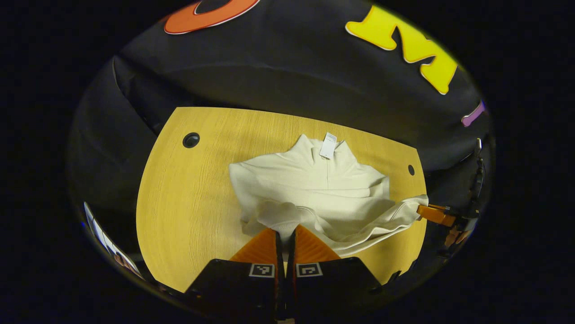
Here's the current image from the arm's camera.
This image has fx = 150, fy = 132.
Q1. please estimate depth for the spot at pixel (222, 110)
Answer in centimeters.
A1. Along the camera's viewing axis, the spot at pixel (222, 110) is 44.1 cm out.

